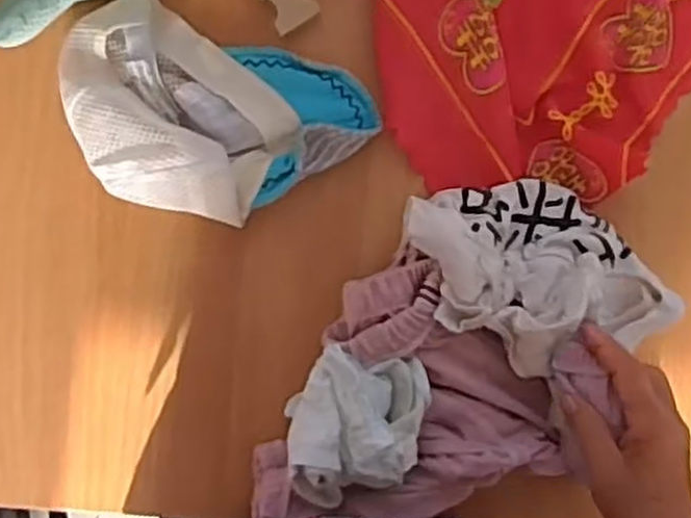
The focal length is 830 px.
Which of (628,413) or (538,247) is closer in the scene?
(628,413)

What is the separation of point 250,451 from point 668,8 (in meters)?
0.44

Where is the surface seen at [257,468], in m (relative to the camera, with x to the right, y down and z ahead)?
(-0.063, 0.150, 0.587)

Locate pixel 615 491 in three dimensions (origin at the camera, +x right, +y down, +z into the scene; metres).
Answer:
(0.170, 0.146, 0.507)

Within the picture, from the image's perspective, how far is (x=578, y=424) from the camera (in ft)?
1.75

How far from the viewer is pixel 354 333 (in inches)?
22.47

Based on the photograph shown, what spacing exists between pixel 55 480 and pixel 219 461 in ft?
0.38

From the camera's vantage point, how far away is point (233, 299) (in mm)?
588

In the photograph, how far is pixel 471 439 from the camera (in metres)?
0.57

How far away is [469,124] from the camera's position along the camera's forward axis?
582 mm

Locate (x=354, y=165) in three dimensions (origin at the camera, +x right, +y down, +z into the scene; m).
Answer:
(0.007, -0.066, 0.589)

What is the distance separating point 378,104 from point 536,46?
12.1 cm

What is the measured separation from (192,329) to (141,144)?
0.13m

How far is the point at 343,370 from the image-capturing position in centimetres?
53.5

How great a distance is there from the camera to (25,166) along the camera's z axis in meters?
0.58

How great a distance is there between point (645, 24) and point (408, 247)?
23.9 cm

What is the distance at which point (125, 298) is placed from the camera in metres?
0.58

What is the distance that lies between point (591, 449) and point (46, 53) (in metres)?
0.45

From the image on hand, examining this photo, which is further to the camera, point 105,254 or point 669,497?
point 105,254

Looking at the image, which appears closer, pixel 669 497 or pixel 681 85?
pixel 669 497

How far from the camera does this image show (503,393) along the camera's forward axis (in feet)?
1.91
